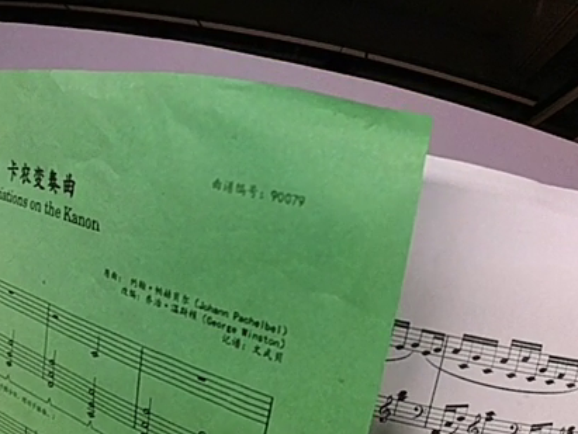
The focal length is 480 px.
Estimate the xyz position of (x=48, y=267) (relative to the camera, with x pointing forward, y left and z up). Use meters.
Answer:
(0.123, 0.068, -0.014)

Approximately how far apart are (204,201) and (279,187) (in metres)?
0.019

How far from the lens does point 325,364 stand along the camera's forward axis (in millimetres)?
98

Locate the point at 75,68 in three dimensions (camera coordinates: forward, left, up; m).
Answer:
(0.663, 0.331, 0.225)

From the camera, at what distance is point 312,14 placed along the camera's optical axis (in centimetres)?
291.2

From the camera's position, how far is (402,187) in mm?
97

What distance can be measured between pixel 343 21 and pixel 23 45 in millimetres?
2554

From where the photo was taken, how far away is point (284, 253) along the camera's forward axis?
0.103 meters

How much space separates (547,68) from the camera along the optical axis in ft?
8.890

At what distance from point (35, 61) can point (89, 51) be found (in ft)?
0.345

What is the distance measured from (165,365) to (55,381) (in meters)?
0.039

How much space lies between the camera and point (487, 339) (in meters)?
0.116

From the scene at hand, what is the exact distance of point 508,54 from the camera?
2.727 metres

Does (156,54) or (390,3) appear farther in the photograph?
(390,3)

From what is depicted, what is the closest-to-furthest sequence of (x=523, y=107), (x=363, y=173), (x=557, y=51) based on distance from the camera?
(x=363, y=173) → (x=557, y=51) → (x=523, y=107)

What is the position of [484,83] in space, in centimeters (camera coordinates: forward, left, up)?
(300.8, -132.7, 92.3)

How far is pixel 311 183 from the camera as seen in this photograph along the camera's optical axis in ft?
0.337

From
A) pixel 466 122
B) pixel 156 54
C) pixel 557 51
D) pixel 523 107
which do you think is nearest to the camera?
pixel 466 122

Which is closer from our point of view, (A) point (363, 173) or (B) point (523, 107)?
(A) point (363, 173)

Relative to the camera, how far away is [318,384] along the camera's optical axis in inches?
3.87

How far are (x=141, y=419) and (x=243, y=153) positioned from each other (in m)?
0.071

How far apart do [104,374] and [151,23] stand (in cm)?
373.2

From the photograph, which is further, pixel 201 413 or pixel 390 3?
pixel 390 3
